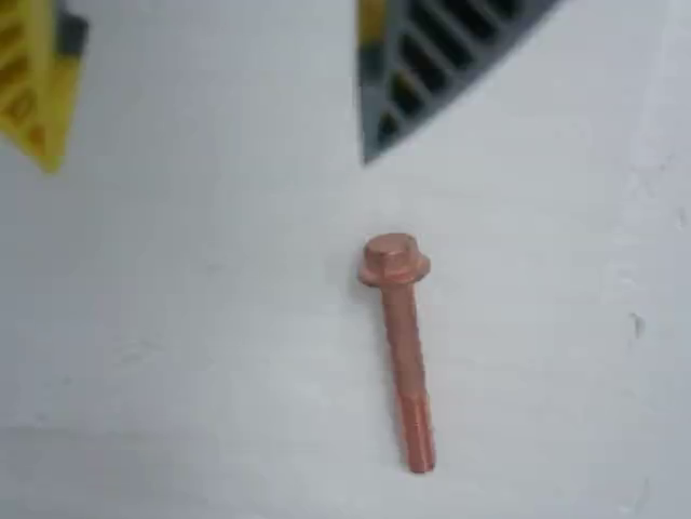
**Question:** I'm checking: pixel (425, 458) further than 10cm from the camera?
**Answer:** yep

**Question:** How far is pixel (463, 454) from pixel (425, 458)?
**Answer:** 2.2cm

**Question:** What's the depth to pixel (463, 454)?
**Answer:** 24.3cm

